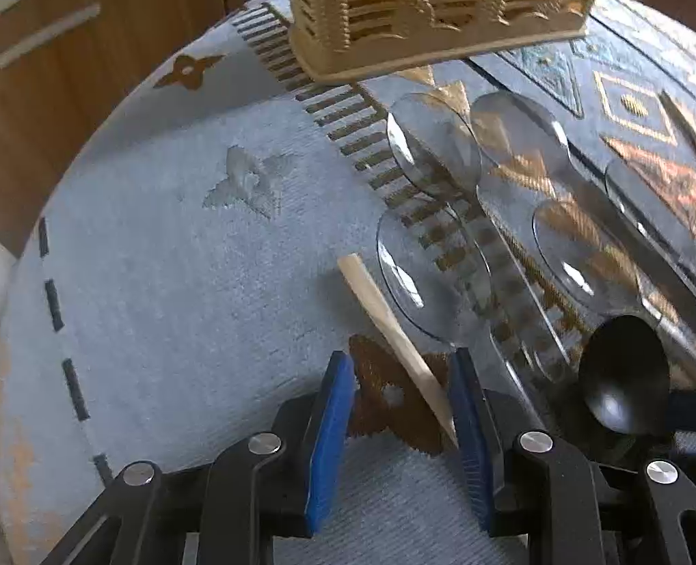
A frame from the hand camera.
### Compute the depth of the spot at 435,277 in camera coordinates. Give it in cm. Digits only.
14.3

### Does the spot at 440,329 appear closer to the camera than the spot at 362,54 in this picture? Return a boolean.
true

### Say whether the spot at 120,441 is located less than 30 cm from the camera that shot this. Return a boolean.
true

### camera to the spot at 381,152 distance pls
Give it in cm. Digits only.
16.9

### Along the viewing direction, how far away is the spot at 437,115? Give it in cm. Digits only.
17.7

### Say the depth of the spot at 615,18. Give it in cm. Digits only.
21.9

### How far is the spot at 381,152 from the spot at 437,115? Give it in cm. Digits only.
3.5

